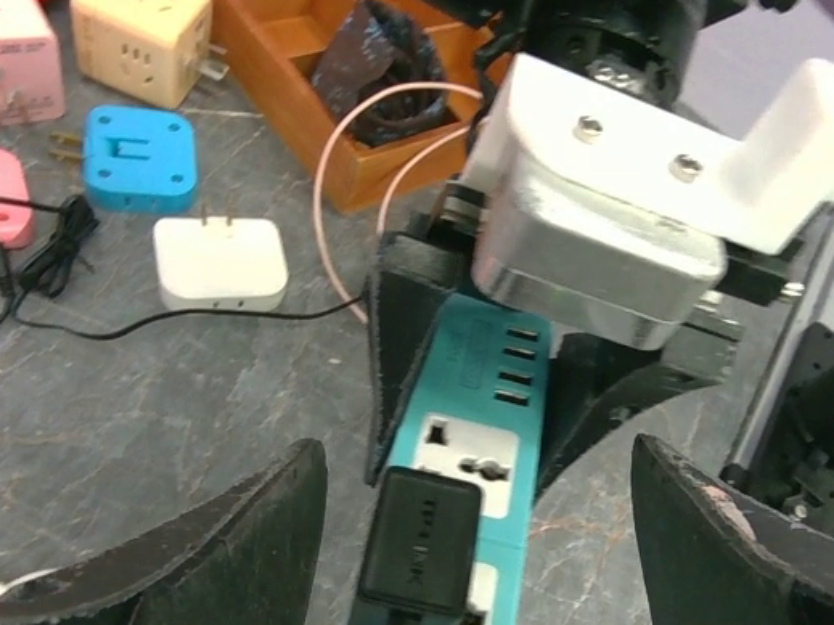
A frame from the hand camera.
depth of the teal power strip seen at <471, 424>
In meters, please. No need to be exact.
The camera is 0.24 m from the teal power strip seen at <471, 424>.
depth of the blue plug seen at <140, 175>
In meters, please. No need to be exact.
The camera is 0.37 m from the blue plug seen at <140, 175>.
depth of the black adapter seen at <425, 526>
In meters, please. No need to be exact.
The camera is 0.17 m from the black adapter seen at <425, 526>.
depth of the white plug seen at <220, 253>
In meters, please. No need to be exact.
The camera is 0.37 m from the white plug seen at <220, 253>.
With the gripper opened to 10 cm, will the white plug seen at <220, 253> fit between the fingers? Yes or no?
yes
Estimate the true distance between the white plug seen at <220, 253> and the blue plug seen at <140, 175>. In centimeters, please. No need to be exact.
Straight line: 6 cm.
